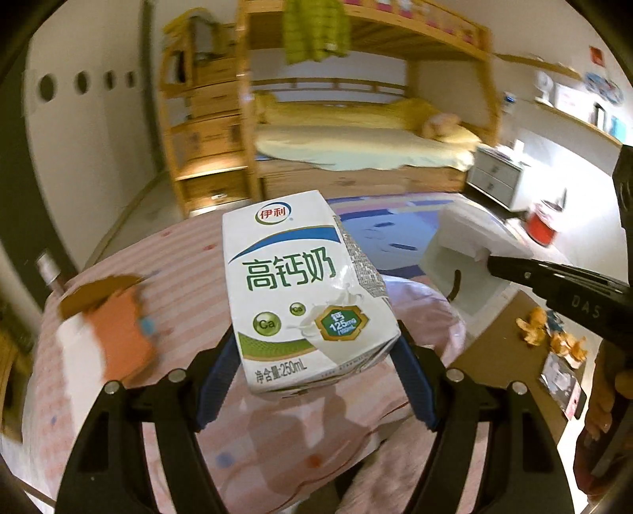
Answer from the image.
To get the pink striped cloth near (190, 269) over to the white carton near (305, 293), would it have to move closer to the camera or farther from the camera? closer
To reach the pink striped cloth near (190, 269), does the white carton near (305, 293) need to go left or right, judging by the image? left
Is the white carton near (305, 293) less than 10 centimetres wide? (yes/no) Yes
